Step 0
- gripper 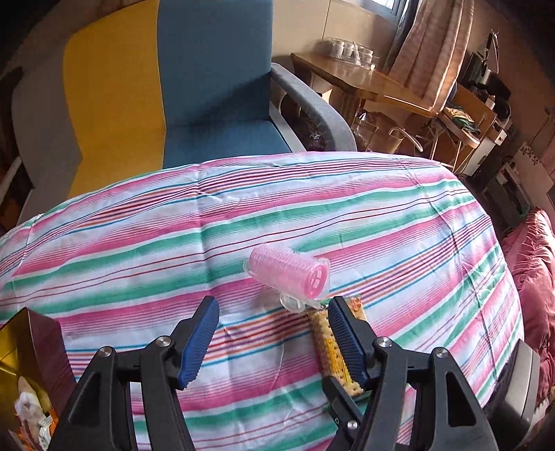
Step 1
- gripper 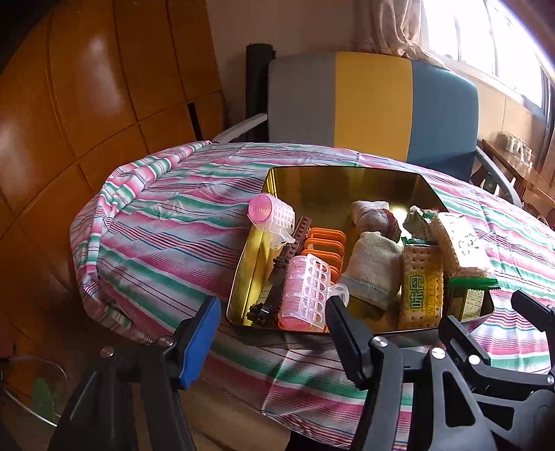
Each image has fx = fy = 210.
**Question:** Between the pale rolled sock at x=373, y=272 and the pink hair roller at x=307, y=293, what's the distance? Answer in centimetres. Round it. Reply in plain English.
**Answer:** Straight line: 7 centimeters.

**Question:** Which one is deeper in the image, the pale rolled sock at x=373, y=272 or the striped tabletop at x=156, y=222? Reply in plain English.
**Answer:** Looks like the striped tabletop.

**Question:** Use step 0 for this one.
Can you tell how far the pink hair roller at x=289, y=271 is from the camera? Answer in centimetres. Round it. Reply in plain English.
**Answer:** About 15 centimeters from the camera.

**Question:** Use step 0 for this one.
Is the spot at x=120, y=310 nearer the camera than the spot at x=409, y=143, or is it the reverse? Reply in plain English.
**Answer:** The spot at x=120, y=310, I think.

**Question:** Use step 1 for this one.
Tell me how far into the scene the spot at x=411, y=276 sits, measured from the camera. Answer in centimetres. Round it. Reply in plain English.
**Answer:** Roughly 16 centimeters from the viewpoint.

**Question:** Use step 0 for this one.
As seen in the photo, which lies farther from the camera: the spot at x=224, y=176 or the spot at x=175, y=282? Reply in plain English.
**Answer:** Looks like the spot at x=224, y=176.

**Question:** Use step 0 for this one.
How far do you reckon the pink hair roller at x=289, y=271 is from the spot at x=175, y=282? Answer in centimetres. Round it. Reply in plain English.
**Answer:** Approximately 11 centimeters.

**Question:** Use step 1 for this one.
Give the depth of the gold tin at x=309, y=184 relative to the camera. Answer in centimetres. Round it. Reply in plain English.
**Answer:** The camera is 35 centimeters from the gold tin at x=309, y=184.

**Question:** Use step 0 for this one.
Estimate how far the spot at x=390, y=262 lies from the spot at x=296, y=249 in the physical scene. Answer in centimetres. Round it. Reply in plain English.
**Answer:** About 11 centimeters apart.

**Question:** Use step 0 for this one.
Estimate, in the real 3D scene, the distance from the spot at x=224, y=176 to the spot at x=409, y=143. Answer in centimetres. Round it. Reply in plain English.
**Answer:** My estimate is 97 centimeters.

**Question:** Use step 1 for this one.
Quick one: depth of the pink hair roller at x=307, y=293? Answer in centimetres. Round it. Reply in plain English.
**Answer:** The camera is 17 centimeters from the pink hair roller at x=307, y=293.

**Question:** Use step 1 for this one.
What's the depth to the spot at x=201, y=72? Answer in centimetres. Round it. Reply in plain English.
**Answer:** 102 centimeters, roughly.

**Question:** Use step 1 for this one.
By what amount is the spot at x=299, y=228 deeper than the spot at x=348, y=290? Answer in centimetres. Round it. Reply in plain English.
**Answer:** The gap is 8 centimeters.

